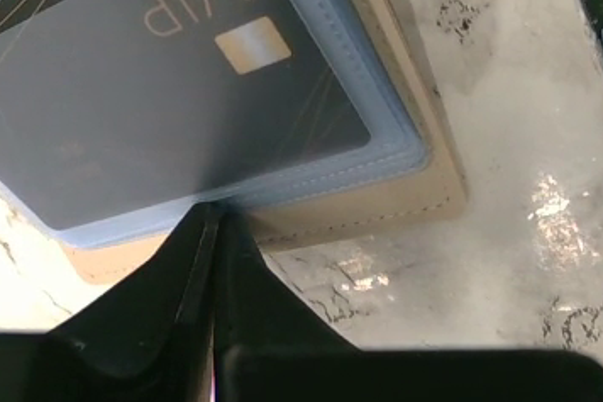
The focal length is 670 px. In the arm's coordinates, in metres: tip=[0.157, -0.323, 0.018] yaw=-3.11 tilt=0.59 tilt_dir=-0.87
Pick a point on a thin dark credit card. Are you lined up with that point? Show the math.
Thin dark credit card: at (154, 72)
Where the gripper would land: (226, 217)
Error right in the picture: about -0.005 m
Error up in the picture: about 0.040 m
Picture right, in the arm's axes = (cos(yaw), sin(yaw)) = (cos(-3.11), sin(-3.11)) = (-1.000, -0.032)
Picture up, in the arm's axes = (-sin(yaw), cos(yaw)) = (0.032, -1.000)
Move = error right * picture right + error up * picture up = -0.005 * (-1.000, -0.032) + 0.040 * (0.032, -1.000) = (0.006, -0.040) m
Goal = tip + move = (0.157, -0.323) + (0.006, -0.040) = (0.163, -0.363) m
Length of the move = sqrt(0.006^2 + (-0.040)^2) = 0.040 m
Lined up (within 0.02 m)? 0.040 >= 0.02, so no
